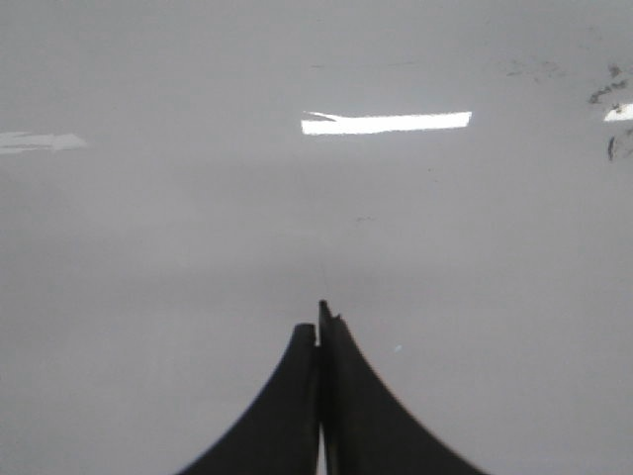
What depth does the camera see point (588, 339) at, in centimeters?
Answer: About 31.0 centimeters.
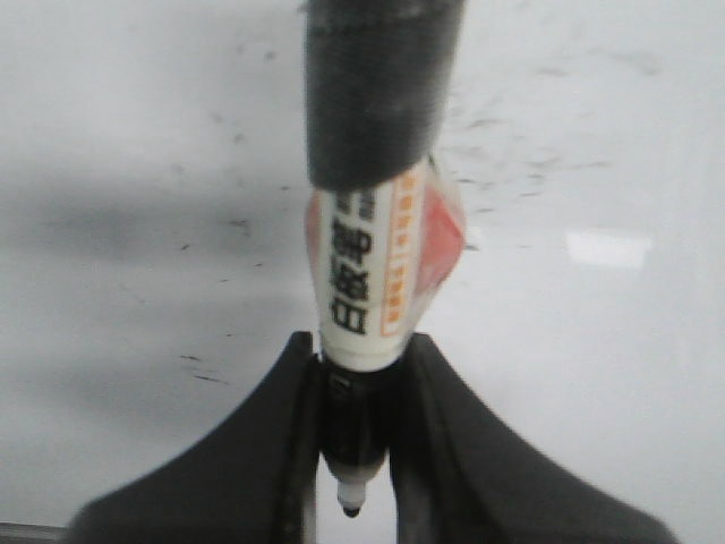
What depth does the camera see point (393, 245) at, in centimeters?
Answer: About 8.1 centimeters.
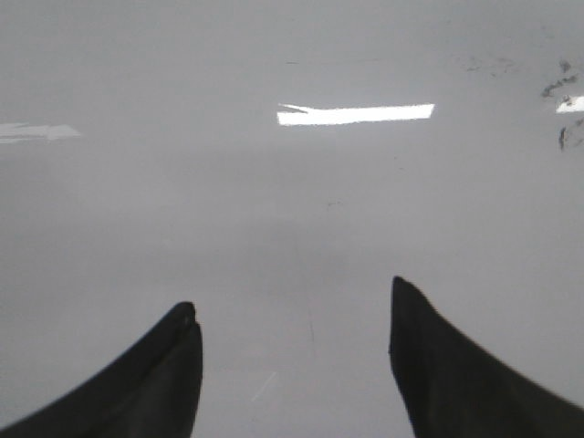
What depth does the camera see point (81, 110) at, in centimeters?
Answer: About 32.7 centimeters.
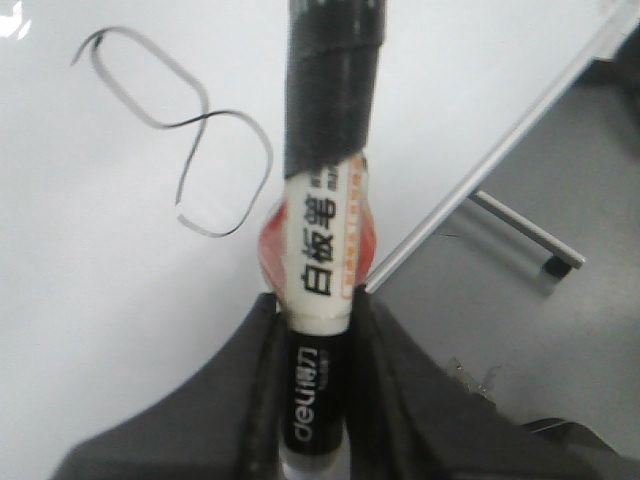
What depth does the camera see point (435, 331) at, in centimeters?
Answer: About 117.2 centimeters.
